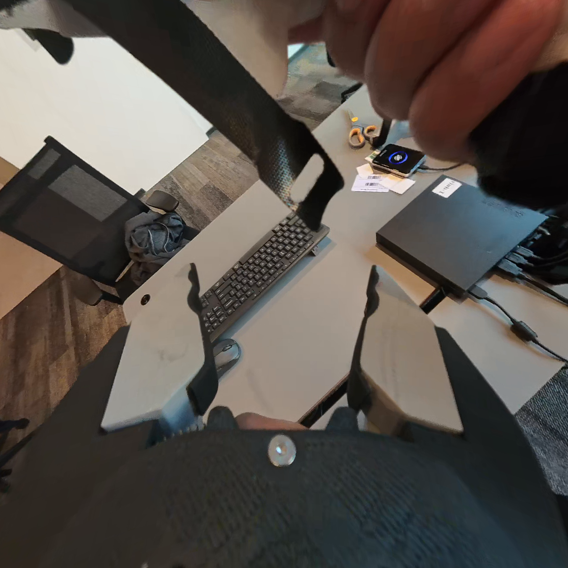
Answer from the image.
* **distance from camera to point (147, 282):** 72.1 cm
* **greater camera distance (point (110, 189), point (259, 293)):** Point (110, 189)
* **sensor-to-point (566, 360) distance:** 32.0 cm
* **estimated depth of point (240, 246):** 64.3 cm
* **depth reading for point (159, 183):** 264.6 cm
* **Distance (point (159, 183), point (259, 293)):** 276.2 cm
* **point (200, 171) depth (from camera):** 242.5 cm
